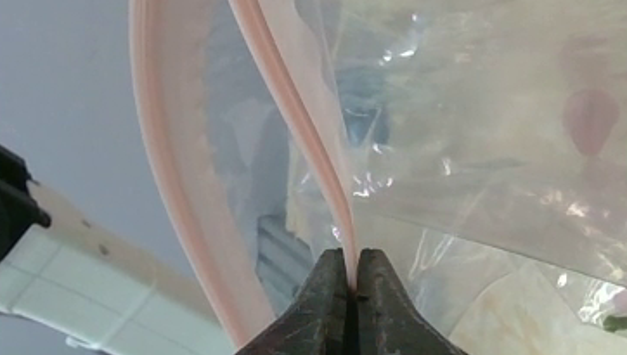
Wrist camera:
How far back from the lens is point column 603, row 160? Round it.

Its depth is about 38 centimeters.

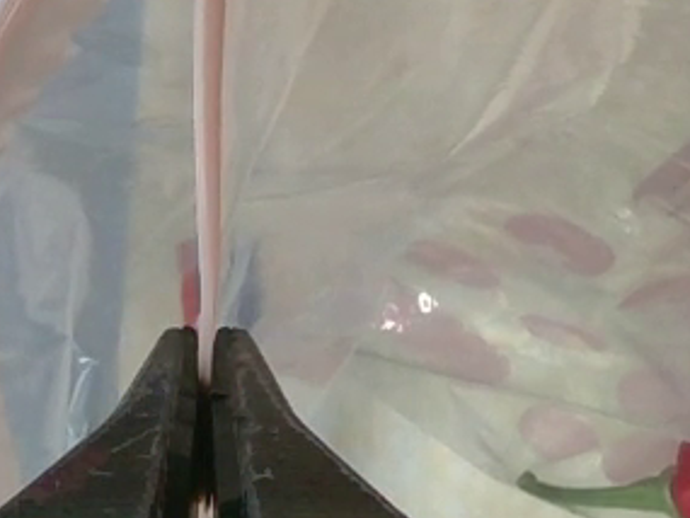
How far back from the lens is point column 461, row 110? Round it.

Its depth is about 44 centimeters.

